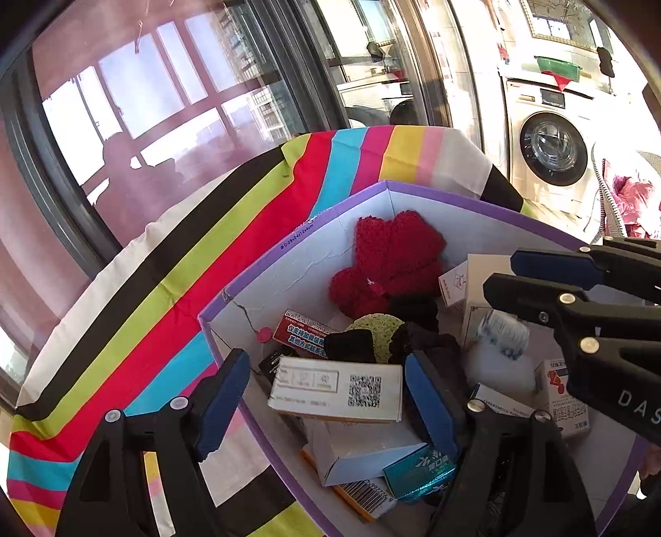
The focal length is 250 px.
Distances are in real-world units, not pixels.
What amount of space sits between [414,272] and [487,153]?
1541mm

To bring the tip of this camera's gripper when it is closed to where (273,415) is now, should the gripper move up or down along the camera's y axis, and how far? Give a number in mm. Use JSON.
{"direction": "down", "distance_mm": 63}

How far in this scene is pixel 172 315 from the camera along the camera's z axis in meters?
0.35

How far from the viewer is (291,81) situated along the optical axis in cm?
43.3

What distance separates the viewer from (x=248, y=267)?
216mm

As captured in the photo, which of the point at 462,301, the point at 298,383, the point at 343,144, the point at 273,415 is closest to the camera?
the point at 298,383

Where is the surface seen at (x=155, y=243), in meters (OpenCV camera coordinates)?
(-0.259, -0.063, 0.323)

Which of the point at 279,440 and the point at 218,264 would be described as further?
the point at 218,264

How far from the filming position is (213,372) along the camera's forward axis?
30.0cm

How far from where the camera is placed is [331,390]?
0.342ft

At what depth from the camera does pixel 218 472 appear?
197 mm

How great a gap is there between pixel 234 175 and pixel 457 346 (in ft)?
1.27

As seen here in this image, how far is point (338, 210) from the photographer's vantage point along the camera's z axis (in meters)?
0.25

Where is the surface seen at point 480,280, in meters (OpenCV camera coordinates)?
(0.107, -0.002, 0.152)

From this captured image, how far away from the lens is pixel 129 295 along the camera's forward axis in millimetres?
315

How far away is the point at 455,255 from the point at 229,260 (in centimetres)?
32.3

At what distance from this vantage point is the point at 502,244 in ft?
0.62

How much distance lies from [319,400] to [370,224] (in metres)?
0.19

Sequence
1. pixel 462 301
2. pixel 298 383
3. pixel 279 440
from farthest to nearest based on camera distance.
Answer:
pixel 462 301 → pixel 279 440 → pixel 298 383

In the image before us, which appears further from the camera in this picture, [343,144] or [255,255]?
[255,255]

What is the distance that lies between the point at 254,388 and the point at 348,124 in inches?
24.58

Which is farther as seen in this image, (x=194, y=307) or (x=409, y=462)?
(x=194, y=307)

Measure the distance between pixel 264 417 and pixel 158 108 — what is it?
1.823 ft

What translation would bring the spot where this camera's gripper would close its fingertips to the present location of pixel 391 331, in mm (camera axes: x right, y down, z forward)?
(58, 6, 82)

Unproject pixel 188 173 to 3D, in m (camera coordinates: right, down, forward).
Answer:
(-0.294, -0.238, 0.453)

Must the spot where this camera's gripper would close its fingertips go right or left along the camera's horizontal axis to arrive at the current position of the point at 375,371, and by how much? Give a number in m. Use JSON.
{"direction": "right", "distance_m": 0.022}

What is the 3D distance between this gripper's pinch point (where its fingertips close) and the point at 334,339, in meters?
0.08
